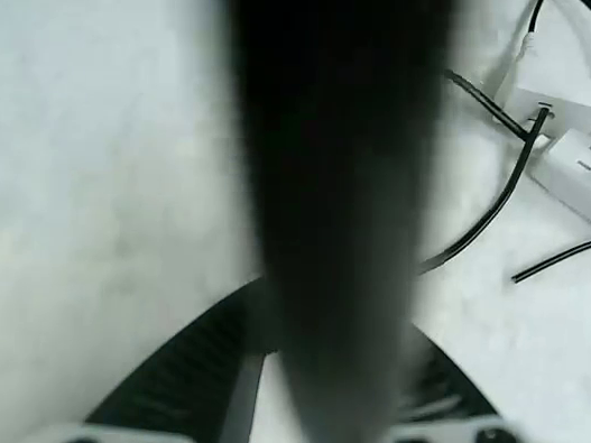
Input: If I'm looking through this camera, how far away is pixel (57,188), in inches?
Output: The estimated depth of pixel (57,188) from the camera is 9.6 in.
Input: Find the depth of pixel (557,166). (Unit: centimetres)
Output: From the viewpoint of this photo, pixel (557,166) is 23.5 cm away.
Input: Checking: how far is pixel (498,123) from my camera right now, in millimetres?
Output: Measured from the camera, pixel (498,123) is 262 mm away.
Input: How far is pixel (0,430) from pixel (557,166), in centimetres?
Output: The Euclidean distance from pixel (0,430) to pixel (557,166) measures 25.7 cm.
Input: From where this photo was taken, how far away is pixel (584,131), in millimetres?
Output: Measured from the camera, pixel (584,131) is 250 mm away.
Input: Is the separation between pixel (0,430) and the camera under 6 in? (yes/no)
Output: No.
